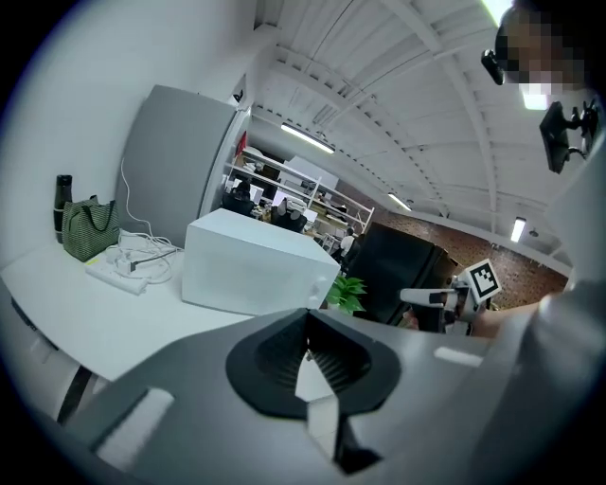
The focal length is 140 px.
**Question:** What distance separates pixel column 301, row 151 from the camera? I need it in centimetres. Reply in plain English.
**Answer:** Looks like 352 cm.

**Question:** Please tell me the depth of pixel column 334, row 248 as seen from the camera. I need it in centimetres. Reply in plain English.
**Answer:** About 358 cm.

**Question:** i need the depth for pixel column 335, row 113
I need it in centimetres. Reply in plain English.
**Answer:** 194 cm or so.

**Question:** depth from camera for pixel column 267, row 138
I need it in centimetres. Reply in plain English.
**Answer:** Depth: 331 cm.

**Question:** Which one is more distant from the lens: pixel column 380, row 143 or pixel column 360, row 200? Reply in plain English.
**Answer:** I'd go with pixel column 360, row 200.

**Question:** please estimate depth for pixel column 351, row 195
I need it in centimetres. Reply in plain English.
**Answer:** The depth is 461 cm.

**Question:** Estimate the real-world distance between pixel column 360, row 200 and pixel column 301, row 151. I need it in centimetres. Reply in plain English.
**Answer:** About 253 cm, straight-line.

